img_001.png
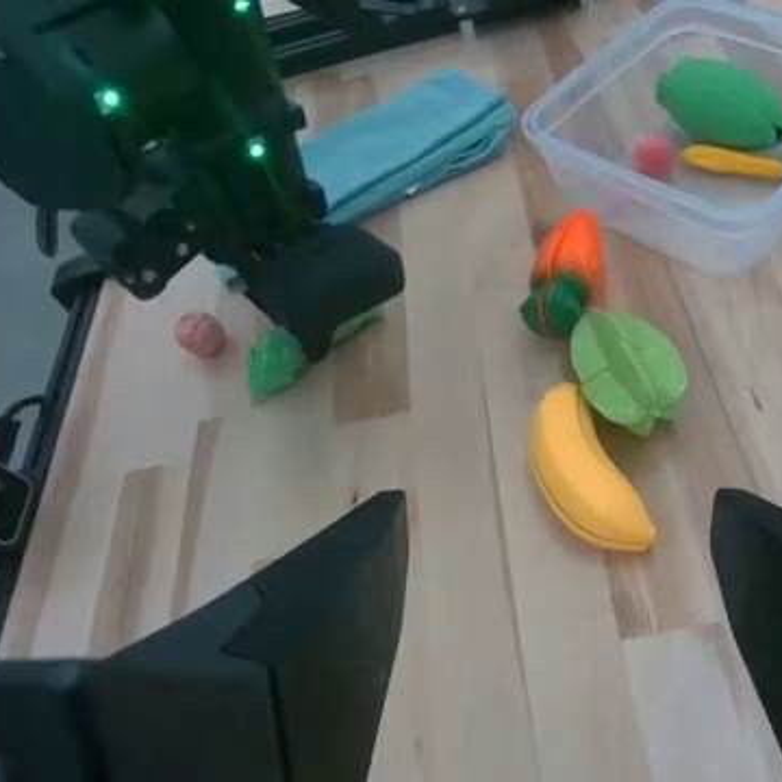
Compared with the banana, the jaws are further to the left in the image.
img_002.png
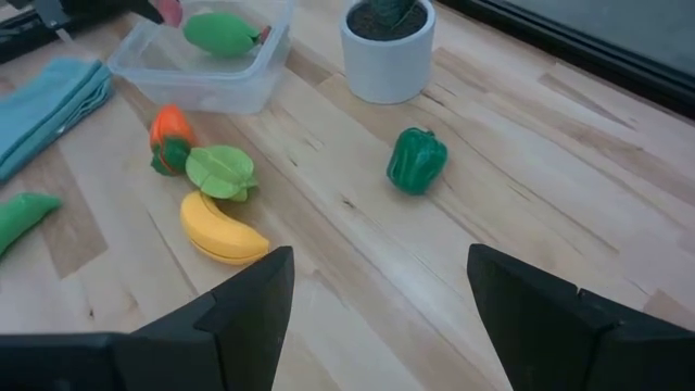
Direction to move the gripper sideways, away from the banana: right.
